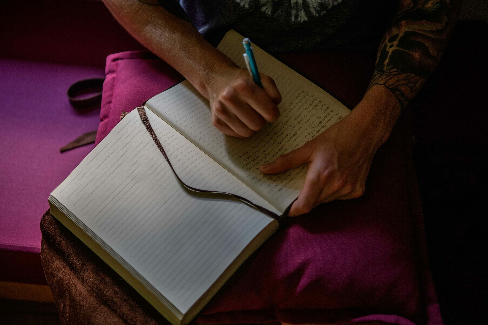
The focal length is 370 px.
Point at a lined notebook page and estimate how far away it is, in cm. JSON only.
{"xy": [162, 209], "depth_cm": 46.5}
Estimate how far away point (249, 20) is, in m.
0.64
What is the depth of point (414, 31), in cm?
59.0
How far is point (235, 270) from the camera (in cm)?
46.2
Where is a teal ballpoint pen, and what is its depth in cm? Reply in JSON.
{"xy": [252, 61], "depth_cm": 46.4}
